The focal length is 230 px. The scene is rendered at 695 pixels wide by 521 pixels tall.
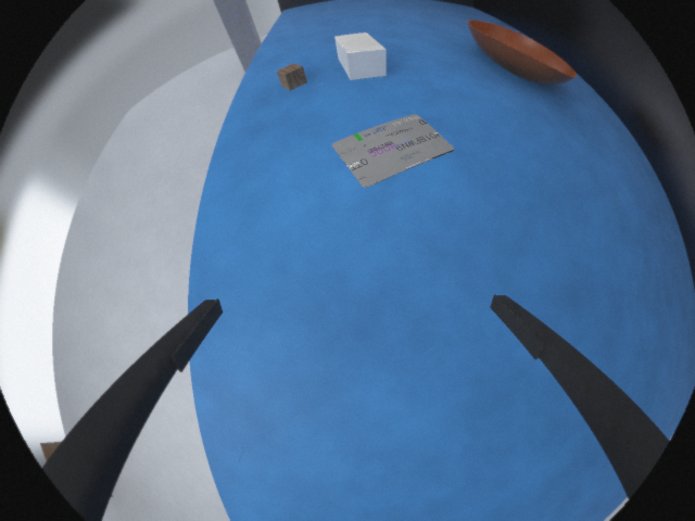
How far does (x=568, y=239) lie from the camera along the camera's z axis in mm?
123

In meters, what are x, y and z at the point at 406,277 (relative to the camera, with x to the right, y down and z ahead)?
(0.034, 0.010, 0.130)

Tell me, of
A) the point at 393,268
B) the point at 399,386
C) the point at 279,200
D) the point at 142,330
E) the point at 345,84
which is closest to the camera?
the point at 399,386

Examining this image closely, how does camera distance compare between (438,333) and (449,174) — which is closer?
(438,333)

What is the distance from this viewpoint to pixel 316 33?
0.954 ft

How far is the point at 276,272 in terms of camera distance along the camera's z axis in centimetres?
13.9

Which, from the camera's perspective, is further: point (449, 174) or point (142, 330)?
point (142, 330)

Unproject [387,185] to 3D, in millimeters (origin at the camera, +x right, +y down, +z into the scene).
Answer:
(27, -52, 151)

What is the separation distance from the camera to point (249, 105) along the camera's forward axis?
209 mm

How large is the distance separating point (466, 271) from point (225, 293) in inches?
6.13

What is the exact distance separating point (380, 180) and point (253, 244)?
98 millimetres

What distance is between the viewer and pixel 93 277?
1207 mm

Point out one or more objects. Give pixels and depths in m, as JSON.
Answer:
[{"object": "bowl", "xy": [512, 62], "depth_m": 0.170}, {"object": "card", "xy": [390, 149], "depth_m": 0.161}, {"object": "block", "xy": [292, 76], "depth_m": 0.193}]

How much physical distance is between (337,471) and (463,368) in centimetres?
9.8

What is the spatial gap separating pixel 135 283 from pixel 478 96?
1.89m

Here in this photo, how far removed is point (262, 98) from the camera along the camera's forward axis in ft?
0.69

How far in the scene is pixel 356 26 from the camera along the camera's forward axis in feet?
0.95

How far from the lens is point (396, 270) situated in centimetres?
13.2
